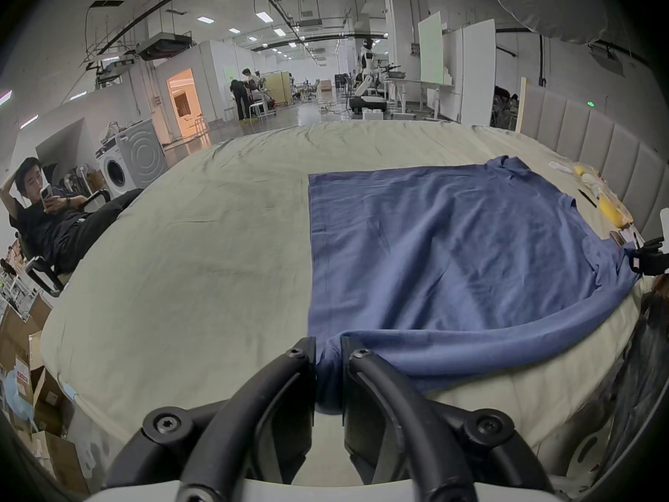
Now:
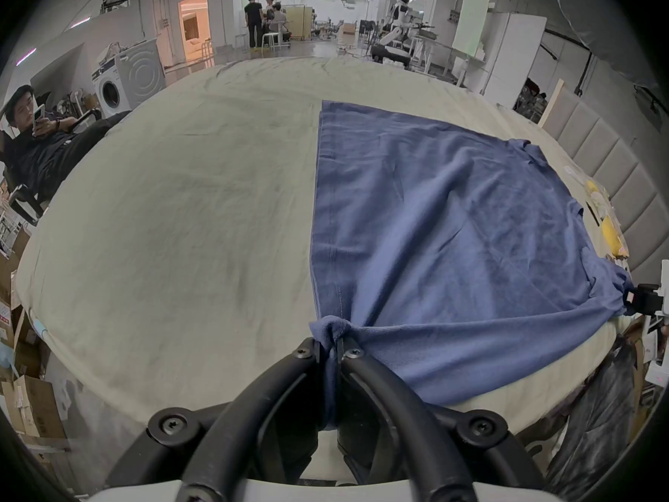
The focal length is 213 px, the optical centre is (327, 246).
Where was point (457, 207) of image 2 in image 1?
[441, 249]
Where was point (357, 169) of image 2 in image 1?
[346, 235]
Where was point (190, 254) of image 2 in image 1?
[213, 331]
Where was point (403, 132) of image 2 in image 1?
[385, 189]
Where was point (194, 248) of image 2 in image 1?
[216, 326]
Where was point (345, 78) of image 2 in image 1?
[327, 144]
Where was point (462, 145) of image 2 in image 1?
[442, 185]
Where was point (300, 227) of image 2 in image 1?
[303, 299]
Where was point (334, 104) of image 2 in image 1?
[320, 177]
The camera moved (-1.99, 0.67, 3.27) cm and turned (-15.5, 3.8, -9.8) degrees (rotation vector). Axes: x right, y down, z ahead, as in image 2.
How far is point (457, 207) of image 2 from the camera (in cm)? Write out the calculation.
Same point in image 1: (441, 249)
Lens distortion: too large to triangulate
Estimated depth ~ 21.6 cm
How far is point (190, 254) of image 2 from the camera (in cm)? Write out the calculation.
Same point in image 1: (213, 331)
Lens distortion: too large to triangulate
Estimated depth ~ 17.0 cm
